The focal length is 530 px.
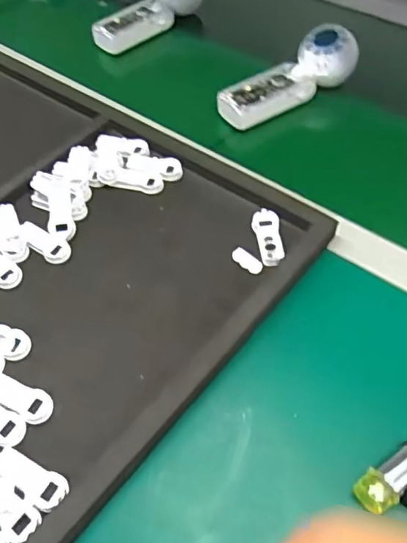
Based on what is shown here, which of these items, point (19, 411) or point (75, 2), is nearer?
point (19, 411)

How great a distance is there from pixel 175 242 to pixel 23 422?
0.656ft

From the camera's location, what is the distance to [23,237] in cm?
46.8

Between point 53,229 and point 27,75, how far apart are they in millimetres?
268

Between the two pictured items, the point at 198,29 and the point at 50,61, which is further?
the point at 50,61

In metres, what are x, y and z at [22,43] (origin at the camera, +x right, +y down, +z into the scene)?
(-0.292, -0.368, 0.833)

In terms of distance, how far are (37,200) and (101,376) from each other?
20.0cm

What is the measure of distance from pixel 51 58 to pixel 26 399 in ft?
2.208

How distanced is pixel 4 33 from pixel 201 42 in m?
0.318

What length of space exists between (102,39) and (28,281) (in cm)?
37.4

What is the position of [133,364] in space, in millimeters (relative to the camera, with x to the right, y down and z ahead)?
(-54, 72, 403)

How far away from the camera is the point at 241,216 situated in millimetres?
488

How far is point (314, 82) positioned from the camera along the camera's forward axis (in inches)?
23.28

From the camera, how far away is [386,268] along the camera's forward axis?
17.97 inches

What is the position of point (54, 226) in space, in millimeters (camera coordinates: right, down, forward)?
(-137, -42, 475)

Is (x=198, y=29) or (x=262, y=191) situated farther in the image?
(x=198, y=29)

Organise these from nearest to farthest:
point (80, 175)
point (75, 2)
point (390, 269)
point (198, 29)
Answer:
point (390, 269), point (80, 175), point (198, 29), point (75, 2)

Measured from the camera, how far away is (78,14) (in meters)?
0.863

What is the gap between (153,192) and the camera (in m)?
0.512

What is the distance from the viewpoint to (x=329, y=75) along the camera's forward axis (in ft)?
1.938

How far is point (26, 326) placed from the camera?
425 millimetres

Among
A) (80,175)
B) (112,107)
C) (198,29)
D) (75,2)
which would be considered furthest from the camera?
(75,2)

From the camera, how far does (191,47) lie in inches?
29.37
